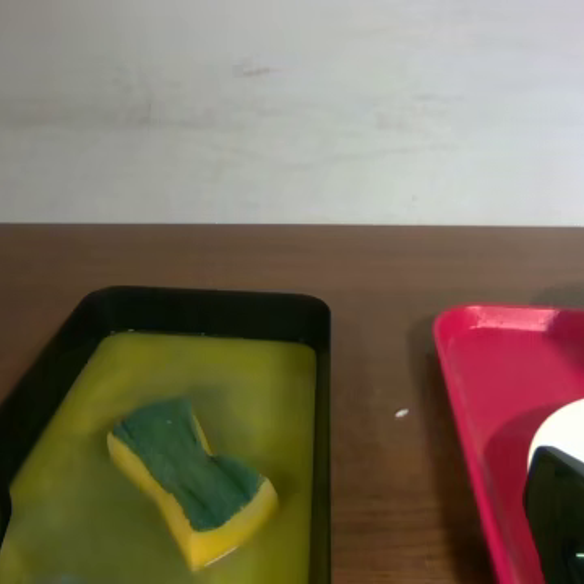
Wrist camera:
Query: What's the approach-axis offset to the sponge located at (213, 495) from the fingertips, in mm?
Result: Measured along the approach axis, the fingertips are short of the sponge located at (213, 495) by 119 millimeters.
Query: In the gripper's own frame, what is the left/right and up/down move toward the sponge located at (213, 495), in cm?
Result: The sideways and vertical offset from the gripper's axis to the sponge located at (213, 495) is 2.8 centimeters left and 13.2 centimeters down.
